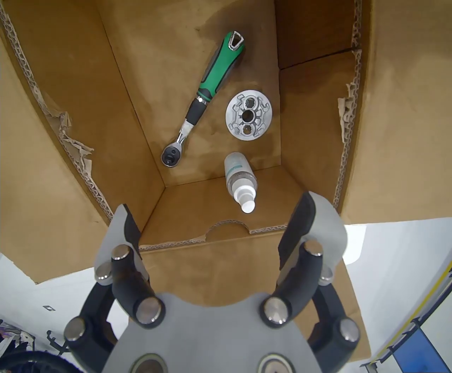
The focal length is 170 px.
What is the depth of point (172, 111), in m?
0.257
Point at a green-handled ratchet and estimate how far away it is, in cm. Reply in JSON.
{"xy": [204, 99], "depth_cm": 23.5}
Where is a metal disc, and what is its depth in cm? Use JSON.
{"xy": [249, 116], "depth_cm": 22.1}
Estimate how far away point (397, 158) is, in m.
0.124
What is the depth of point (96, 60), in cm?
18.4
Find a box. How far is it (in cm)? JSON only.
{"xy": [53, 105], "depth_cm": 12.4}
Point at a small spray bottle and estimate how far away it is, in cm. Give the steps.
Pixel: (239, 179)
Opposite edges: (227, 189), (255, 176)
Size in the image = sqrt((255 - 227)^2 + (189 - 176)^2) = 31 px
Actual size ≈ 3.8 cm
Depth = focal length * actual size / size in the image = 170 * 3.8 / 31 = 20.8 cm
